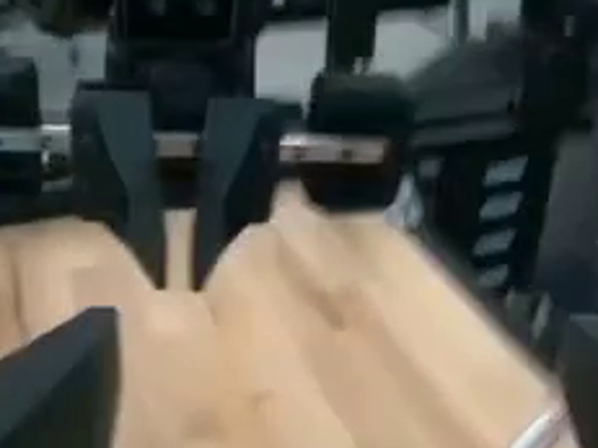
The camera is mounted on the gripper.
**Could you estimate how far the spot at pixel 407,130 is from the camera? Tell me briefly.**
The spot at pixel 407,130 sits about 34 centimeters away.

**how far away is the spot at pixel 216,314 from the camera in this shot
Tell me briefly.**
Roughly 58 centimeters.

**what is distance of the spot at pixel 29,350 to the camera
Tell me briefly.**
Depth: 9 centimeters.

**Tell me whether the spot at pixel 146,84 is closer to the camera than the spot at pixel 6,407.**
no

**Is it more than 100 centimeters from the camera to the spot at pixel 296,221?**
no

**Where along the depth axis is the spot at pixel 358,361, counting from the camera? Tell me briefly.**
The camera is 54 centimeters from the spot at pixel 358,361.

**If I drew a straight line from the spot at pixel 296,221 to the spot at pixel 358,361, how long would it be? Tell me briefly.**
18 centimeters

